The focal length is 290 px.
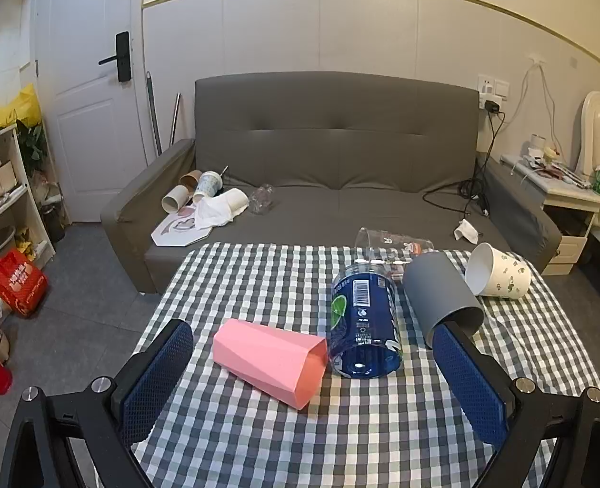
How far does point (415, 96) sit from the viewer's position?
95.1 cm

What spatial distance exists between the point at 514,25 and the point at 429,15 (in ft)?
1.42

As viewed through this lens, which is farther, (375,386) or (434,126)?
(434,126)

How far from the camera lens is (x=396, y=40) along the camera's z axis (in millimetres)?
914

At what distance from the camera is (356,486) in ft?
0.57

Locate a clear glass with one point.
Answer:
(390, 242)

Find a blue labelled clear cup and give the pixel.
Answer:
(364,326)

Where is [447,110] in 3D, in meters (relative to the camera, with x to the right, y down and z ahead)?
(0.572, -0.519, 0.954)

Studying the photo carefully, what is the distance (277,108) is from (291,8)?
44.0 cm

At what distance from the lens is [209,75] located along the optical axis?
105.5 centimetres

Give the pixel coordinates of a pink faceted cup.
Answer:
(271,354)

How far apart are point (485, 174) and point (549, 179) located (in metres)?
0.32

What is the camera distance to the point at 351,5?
84.8 centimetres

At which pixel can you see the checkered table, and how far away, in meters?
[323,462], 0.197 meters

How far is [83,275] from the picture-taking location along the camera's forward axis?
1.17 m

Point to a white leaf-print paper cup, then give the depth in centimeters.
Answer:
(499, 271), 30.5 centimeters

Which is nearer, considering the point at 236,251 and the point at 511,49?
the point at 236,251

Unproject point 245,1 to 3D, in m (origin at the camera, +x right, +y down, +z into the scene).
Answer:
(-0.234, -0.968, 0.864)

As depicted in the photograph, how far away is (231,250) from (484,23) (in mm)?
1331

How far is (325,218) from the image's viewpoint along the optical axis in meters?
0.93

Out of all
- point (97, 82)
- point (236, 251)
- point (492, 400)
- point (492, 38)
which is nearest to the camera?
point (492, 400)

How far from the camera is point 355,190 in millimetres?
1089

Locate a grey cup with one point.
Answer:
(440,299)
